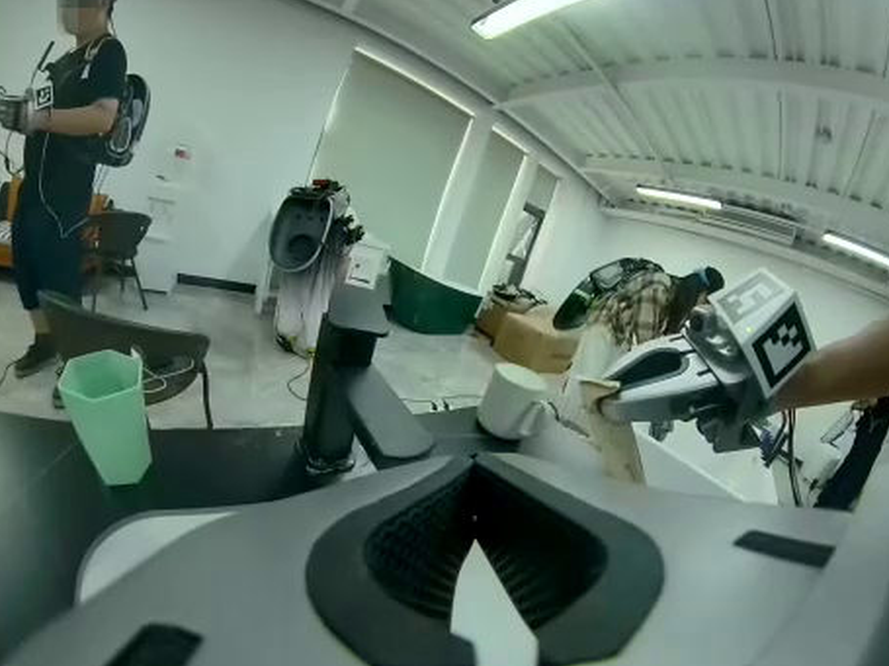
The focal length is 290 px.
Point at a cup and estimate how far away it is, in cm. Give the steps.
Location: (514, 405)
Opposite edges: (485, 392), (546, 417)
Span in pixels = √((546 - 485)² + (417 - 392)²) = 66 px
Physical span ≈ 9.8 cm
Depth = focal length · physical span / span in pixels = 290 · 9.8 / 66 = 43.1 cm
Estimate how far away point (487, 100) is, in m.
3.095
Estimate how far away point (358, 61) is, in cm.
224.8
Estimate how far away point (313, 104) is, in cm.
217.2
